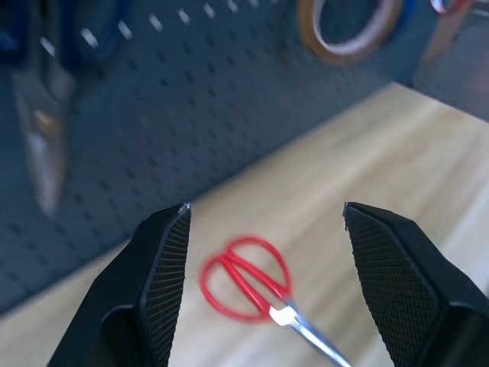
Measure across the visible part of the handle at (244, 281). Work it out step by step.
Real size ≈ 8.6 cm
Endpoints: (217, 309), (276, 250)
Size in pixels = √((276 − 217)² + (309 − 250)²) = 83 px
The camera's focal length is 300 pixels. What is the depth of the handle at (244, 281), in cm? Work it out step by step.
Distance from the camera = focal length × real size / size in pixels = 300 × 8.6 / 83 = 31.1 cm
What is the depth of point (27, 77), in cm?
17.3
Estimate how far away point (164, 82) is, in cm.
24.0
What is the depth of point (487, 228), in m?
0.359
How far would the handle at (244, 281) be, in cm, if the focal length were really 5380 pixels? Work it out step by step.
Distance from the camera = focal length × real size / size in pixels = 5380 × 8.6 / 83 = 557.4 cm
